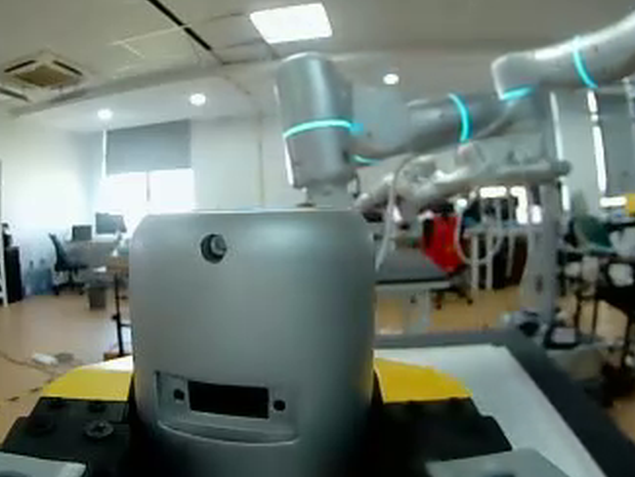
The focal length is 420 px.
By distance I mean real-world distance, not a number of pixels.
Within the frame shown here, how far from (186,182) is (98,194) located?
4.688 feet

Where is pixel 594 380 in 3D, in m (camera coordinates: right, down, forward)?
(1.451, 0.774, 1.709)

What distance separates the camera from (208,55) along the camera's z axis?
3674mm

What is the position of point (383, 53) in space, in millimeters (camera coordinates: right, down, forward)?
(693, -1782, 3745)

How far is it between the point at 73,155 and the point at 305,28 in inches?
167.51

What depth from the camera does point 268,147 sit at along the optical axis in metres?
5.332

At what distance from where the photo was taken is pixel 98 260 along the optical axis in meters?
5.230

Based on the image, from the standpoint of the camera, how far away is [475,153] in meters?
1.542

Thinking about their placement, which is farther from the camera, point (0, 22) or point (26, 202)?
point (26, 202)

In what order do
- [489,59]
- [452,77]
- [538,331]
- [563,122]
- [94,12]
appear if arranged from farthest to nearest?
1. [563,122]
2. [452,77]
3. [489,59]
4. [94,12]
5. [538,331]

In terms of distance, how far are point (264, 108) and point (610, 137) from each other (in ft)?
15.575

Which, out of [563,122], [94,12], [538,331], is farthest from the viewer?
[563,122]

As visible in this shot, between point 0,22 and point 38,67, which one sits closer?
point 0,22

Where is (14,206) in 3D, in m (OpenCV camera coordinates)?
(-3.950, -0.310, 4.382)

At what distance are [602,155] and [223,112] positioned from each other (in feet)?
17.143

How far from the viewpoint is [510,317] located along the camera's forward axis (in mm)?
2293

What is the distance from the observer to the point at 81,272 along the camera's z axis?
5.081 meters

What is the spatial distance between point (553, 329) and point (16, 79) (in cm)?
518.2

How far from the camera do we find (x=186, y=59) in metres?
3.707

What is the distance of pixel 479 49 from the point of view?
365.6cm

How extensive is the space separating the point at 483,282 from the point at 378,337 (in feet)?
14.412

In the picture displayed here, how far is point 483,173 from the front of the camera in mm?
1603

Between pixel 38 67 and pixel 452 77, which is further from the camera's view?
pixel 452 77
